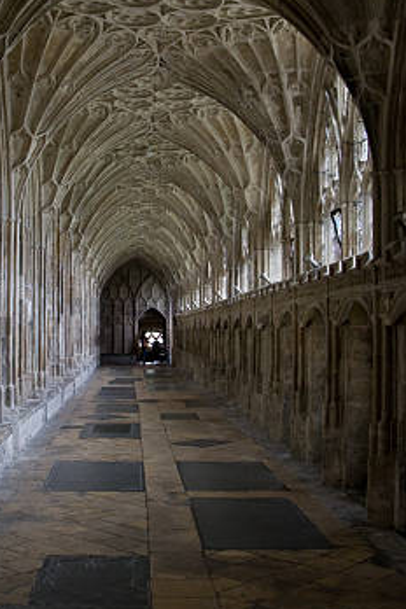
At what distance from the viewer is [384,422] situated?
10.1m

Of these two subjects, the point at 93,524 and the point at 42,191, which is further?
the point at 42,191

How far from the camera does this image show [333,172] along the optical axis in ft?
50.2

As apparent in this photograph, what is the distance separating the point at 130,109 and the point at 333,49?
1153 cm

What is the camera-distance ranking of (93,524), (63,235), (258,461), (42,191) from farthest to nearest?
(63,235) → (42,191) → (258,461) → (93,524)

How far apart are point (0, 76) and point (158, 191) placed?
18867mm

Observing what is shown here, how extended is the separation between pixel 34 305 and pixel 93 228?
16856mm

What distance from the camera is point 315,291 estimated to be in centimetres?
1375

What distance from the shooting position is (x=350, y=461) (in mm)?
11863

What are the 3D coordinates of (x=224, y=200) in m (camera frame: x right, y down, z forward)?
(0.72, -3.46, 26.72)

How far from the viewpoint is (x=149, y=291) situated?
60.2 metres

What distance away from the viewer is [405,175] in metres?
10.6

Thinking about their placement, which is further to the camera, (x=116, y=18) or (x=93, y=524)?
(x=116, y=18)

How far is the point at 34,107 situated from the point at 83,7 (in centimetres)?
271

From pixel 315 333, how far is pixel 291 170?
3.90m

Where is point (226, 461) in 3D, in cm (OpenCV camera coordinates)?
(40, 270, 1408)

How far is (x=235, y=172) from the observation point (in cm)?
2326

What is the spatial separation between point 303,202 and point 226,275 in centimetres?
1255

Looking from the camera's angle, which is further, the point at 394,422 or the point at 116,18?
the point at 116,18

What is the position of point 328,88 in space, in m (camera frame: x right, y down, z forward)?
(2.30, -3.99, 14.89)

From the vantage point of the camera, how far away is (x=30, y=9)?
11336mm

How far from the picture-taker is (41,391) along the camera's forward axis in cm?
2140

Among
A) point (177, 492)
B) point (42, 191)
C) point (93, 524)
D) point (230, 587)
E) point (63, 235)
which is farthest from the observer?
point (63, 235)
